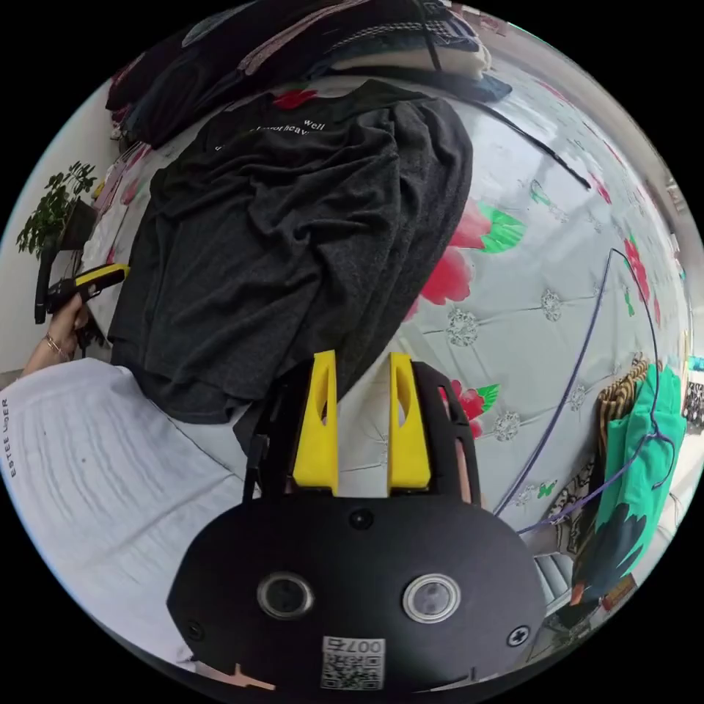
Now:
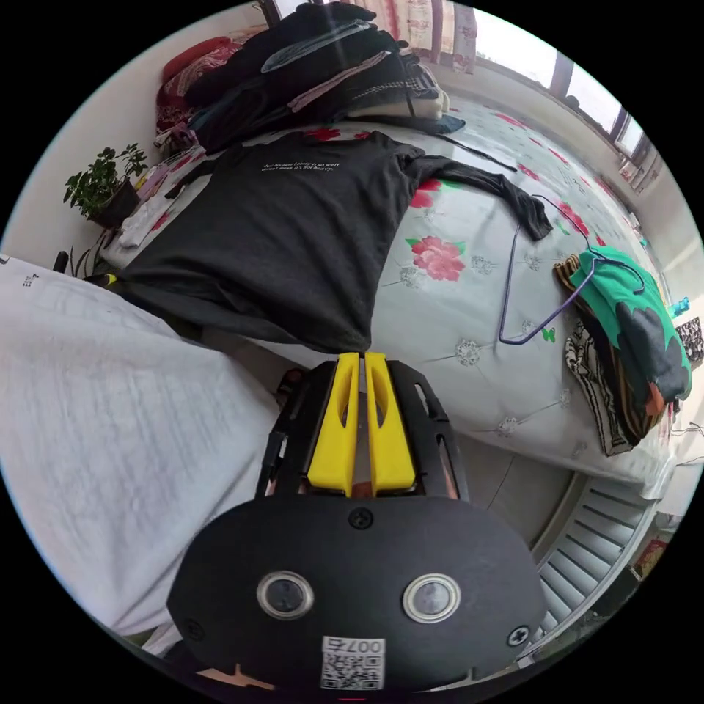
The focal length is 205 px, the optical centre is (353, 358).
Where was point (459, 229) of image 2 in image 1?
[499, 356]
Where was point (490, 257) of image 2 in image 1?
[525, 408]
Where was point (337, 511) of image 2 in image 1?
on the gripper
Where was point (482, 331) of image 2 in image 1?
hidden
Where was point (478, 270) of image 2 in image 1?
[498, 435]
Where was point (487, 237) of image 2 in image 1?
[536, 366]
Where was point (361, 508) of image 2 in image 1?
on the gripper
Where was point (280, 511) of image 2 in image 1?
on the gripper
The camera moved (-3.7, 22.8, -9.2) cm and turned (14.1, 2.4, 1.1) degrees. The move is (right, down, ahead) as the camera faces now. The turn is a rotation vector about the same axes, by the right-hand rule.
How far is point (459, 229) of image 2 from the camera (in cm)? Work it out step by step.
In image 1: (499, 356)
Lens distortion: too large to triangulate
Depth by eye ~ 24.8 cm
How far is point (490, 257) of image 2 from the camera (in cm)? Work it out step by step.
In image 1: (525, 408)
Lens distortion: too large to triangulate
Depth by eye ~ 23.7 cm
